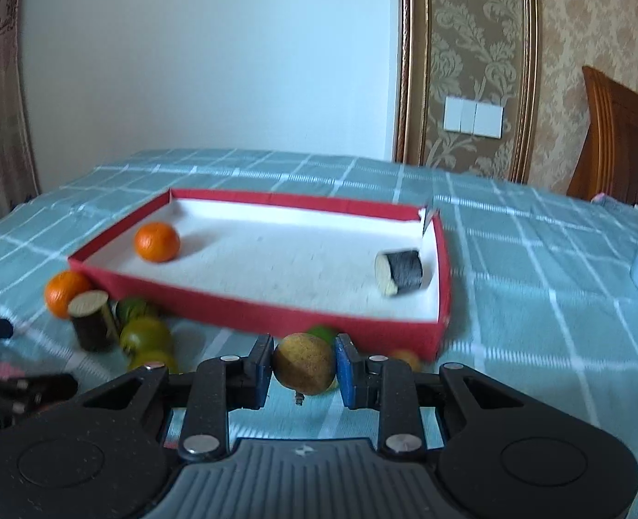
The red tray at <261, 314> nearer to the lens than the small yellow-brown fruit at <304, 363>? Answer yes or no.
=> No.
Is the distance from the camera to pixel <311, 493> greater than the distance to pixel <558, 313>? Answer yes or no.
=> No.
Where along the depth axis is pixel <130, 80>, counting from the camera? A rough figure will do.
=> The depth is 82 cm.
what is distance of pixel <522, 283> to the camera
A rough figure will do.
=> Roughly 30 cm from the viewpoint.
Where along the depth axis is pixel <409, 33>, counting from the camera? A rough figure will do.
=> Its depth is about 69 cm.
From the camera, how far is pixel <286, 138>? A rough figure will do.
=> It's about 92 cm away.
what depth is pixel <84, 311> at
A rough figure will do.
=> The depth is 20 cm.
